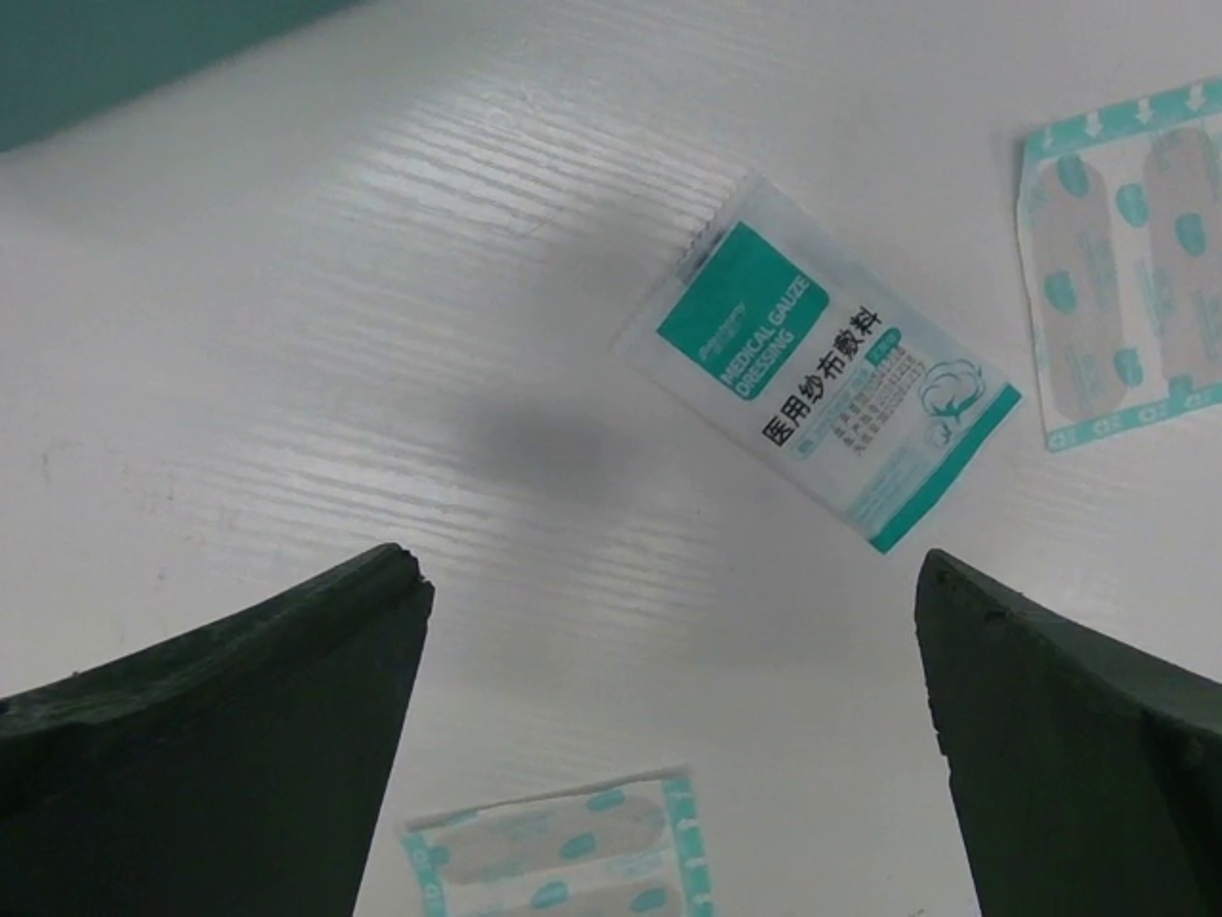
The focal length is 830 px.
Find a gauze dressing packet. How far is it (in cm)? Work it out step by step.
Pixel: (768, 333)
Opposite edges: (684, 259), (956, 478)
Span in the image = sqrt((956 - 684)^2 + (478 - 259)^2) = 349 px
True span: about 9.8 cm
Distance from the camera = focal length * true span / span in the image = 830 * 9.8 / 349 = 23.3 cm
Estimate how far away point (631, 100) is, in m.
0.203
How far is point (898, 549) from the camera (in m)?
0.240
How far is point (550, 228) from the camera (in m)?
0.209
